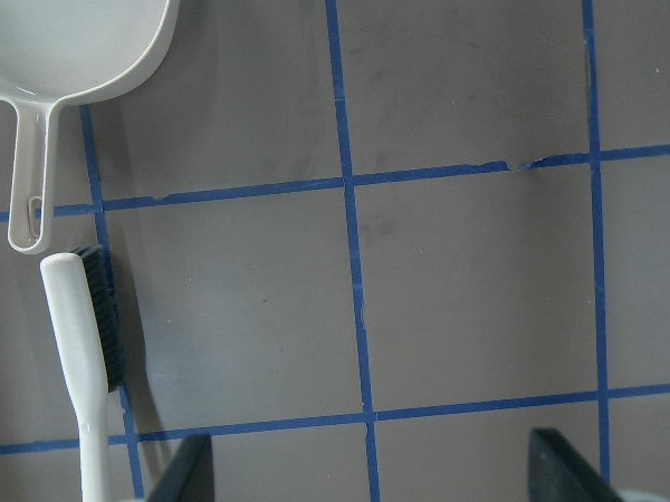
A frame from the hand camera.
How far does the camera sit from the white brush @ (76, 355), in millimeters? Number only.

460

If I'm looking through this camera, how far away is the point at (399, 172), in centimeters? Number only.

49.6

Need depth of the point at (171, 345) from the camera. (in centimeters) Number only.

51.6

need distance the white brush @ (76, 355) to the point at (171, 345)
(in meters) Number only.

0.088

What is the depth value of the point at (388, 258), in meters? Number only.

0.505

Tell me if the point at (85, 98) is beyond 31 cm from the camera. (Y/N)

Y

